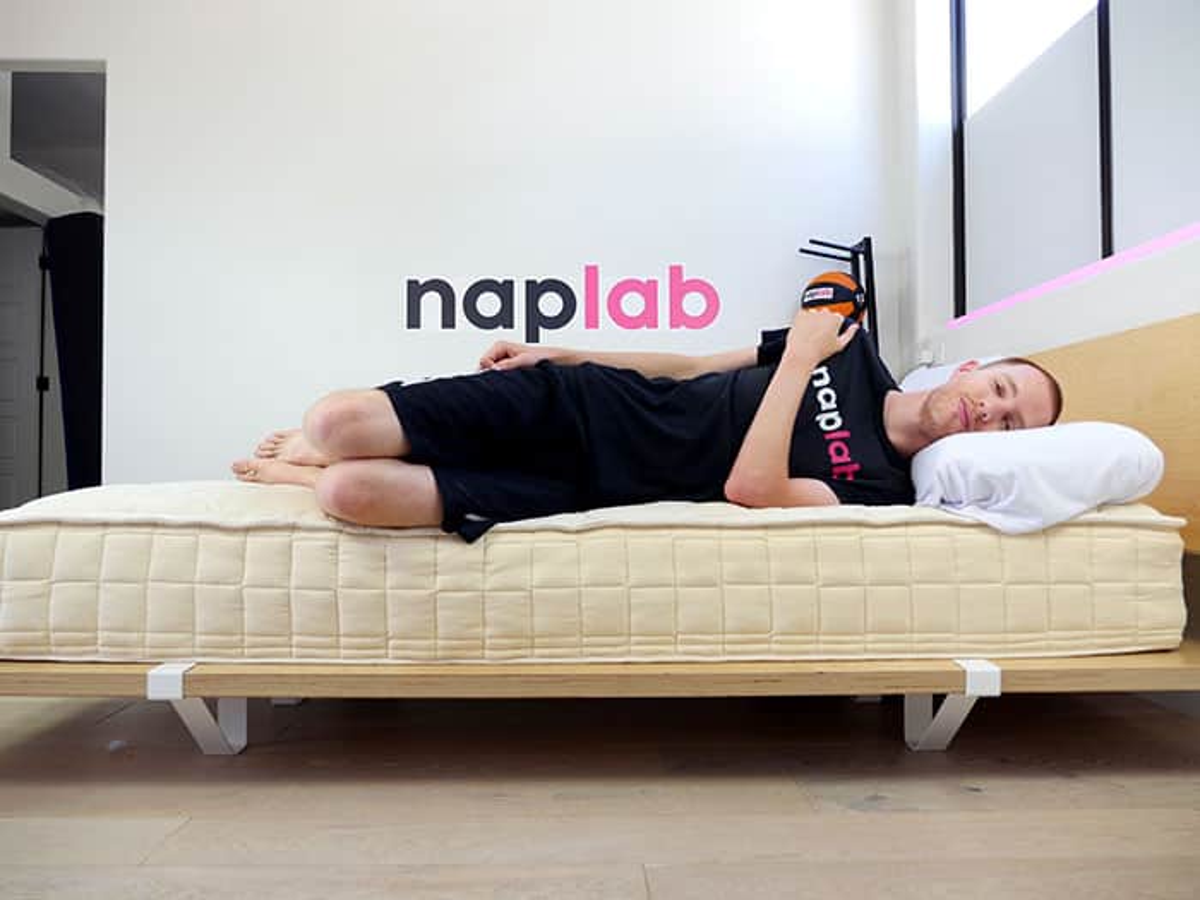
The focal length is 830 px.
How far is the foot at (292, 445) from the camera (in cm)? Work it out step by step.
Edges: (256, 447), (330, 461)
Physical size: about 16.6 cm
Size in the image = sqrt((330 - 256)^2 + (461 - 447)^2) = 75 px
Distance = focal length * physical size / size in the image = 830 * 16.6 / 75 = 183.7 cm
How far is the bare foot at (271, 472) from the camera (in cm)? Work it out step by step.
Edges: (232, 467), (318, 477)
Physical size: about 19.3 cm
Size in the image = sqrt((318 - 232)^2 + (477 - 467)^2) = 87 px
Distance = focal length * physical size / size in the image = 830 * 19.3 / 87 = 184.1 cm
